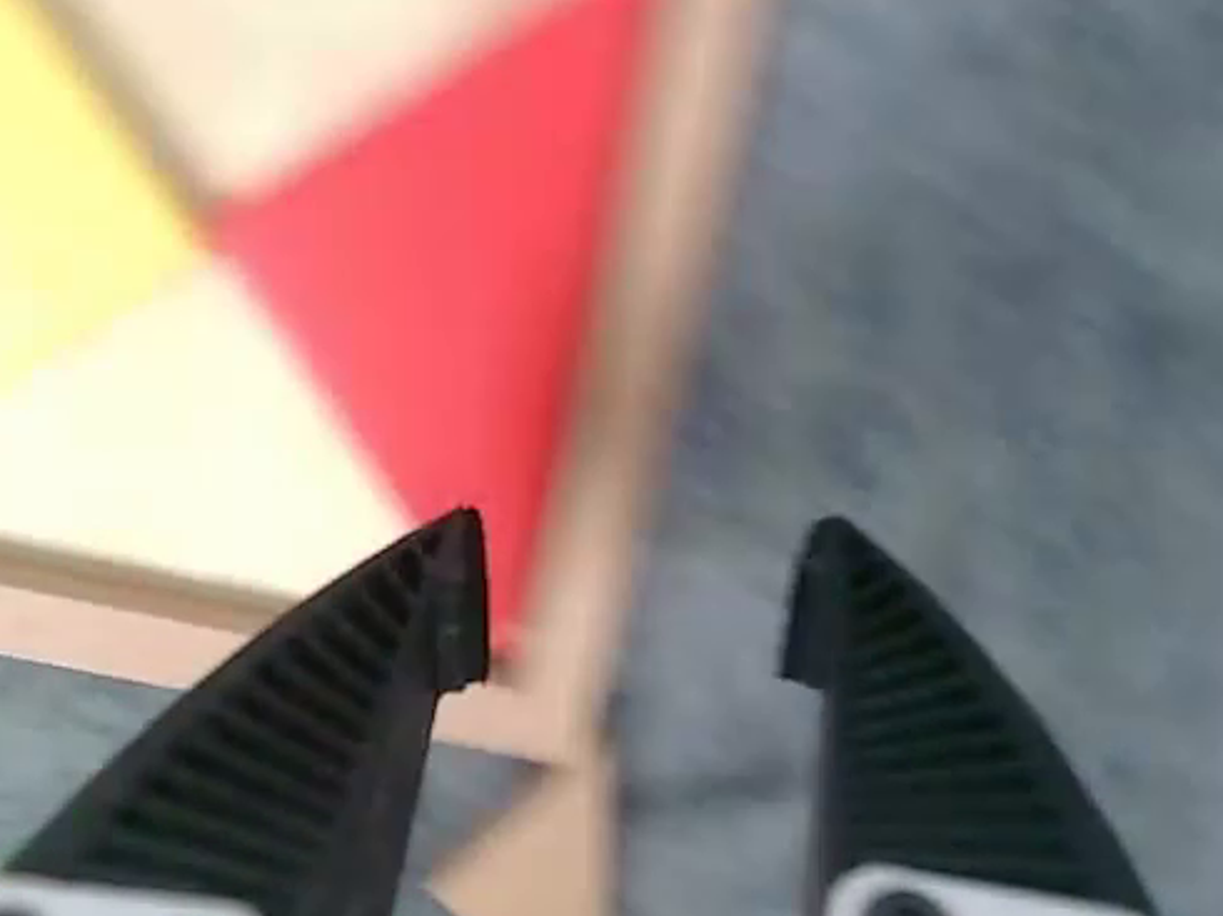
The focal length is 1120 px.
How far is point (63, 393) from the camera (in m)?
0.150
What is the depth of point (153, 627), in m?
0.151
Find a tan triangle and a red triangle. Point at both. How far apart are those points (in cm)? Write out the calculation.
Tan triangle: pixel (532, 882), depth ≈ 16.0 cm
Red triangle: pixel (428, 258), depth ≈ 15.1 cm
Offset across the image ≈ 8.9 cm
Depth offset = 16.0 - 15.1 = 0.9 cm
Distance = √(offset across the image² + depth offset²) = √(8.9² + 0.9²) = 8.9 cm
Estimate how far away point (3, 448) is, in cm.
15.1
